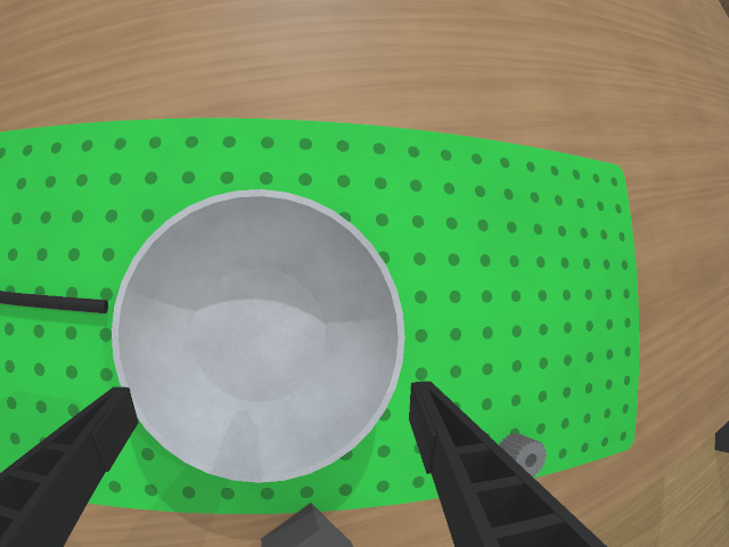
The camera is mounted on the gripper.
- I'm aiming for the bowl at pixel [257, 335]: left or right from here?
- left
- Figure out whether the gear lies left or right of the hand.
- right
- You're looking through the wrist camera. How would you move to aim straight at point [322, 476]?
- 1.4 cm right, 9.8 cm down
